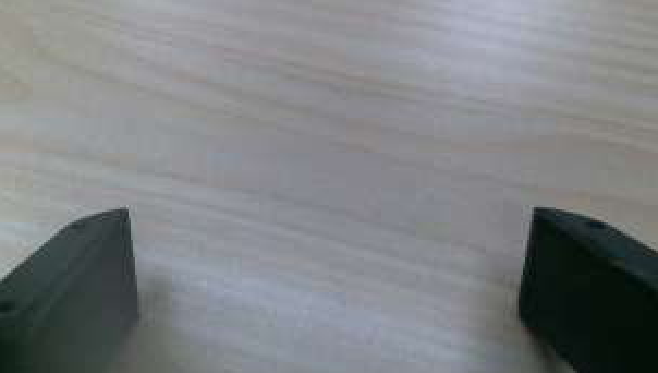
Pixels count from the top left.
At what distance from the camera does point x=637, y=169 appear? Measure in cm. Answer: The camera is 13 cm from point x=637, y=169.
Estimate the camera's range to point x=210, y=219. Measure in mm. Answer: Its depth is about 111 mm.
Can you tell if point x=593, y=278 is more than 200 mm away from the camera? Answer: No
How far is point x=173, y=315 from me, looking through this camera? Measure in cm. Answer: Somewhere near 10 cm.
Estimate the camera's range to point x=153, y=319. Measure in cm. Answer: Somewhere near 10 cm.
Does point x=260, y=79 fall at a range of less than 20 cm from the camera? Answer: Yes
